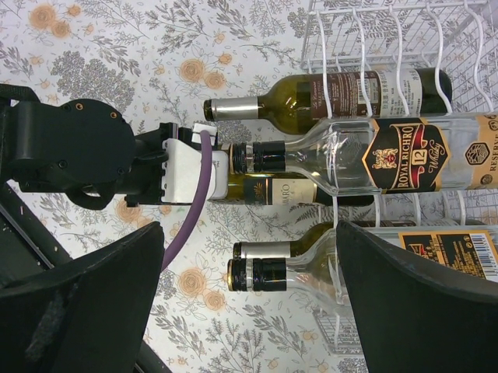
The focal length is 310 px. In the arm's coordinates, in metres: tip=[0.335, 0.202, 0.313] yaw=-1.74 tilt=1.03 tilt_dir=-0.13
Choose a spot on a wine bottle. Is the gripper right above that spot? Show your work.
Wine bottle: pixel (274, 249)
Going straight down, the gripper lands at: (264, 236)
Offset right in the picture ≈ 0.014 m
Offset up in the picture ≈ -0.015 m
Picture right, in the arm's axes = (cos(yaw), sin(yaw)) = (cos(-1.74), sin(-1.74)) = (-0.168, -0.986)
Picture up, in the arm's axes = (-sin(yaw), cos(yaw)) = (0.986, -0.168)
Move = offset right × picture right + offset up × picture up = 0.014 × (-0.168, -0.986) + (-0.015) × (0.986, -0.168) = (-0.017, -0.011) m
New position = tip + move = (0.335, 0.202) + (-0.017, -0.011) = (0.318, 0.191) m
Length of the move = √((-0.017)² + (-0.011)²) = 0.02025 m
Lined up (within 0.02 m)? 0.02025 ≥ 0.02, so no
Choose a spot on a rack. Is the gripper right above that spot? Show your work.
Rack: pixel (352, 35)
Going straight down, the gripper lands at: (264, 236)
Offset right in the picture ≈ 0.141 m
Offset up in the picture ≈ 0.309 m
Picture right, in the arm's axes = (cos(yaw), sin(yaw)) = (cos(-1.74), sin(-1.74)) = (-0.168, -0.986)
Picture up, in the arm's axes = (-sin(yaw), cos(yaw)) = (0.986, -0.168)
Move = offset right × picture right + offset up × picture up = 0.141 × (-0.168, -0.986) + 0.309 × (0.986, -0.168) = (0.281, -0.191) m
New position = tip + move = (0.335, 0.202) + (0.281, -0.191) = (0.616, 0.011) m
Length of the move = √(0.281² + (-0.191)²) = 0.340 m
Lined up (within 0.02 m)? 0.340 ≥ 0.02, so no
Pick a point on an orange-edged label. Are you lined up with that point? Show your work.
Orange-edged label: pixel (407, 155)
Going straight down, the gripper lands at: (264, 236)
Offset right in the picture ≈ 0.120 m
Offset up in the picture ≈ 0.061 m
Picture right, in the arm's axes = (cos(yaw), sin(yaw)) = (cos(-1.74), sin(-1.74)) = (-0.168, -0.986)
Picture up, in the arm's axes = (-sin(yaw), cos(yaw)) = (0.986, -0.168)
Move = offset right × picture right + offset up × picture up = 0.120 × (-0.168, -0.986) + 0.061 × (0.986, -0.168) = (0.040, -0.129) m
New position = tip + move = (0.335, 0.202) + (0.040, -0.129) = (0.375, 0.073) m
Length of the move = √(0.040² + (-0.129)²) = 0.135 m
Lined up (within 0.02 m)? 0.135 ≥ 0.02, so no
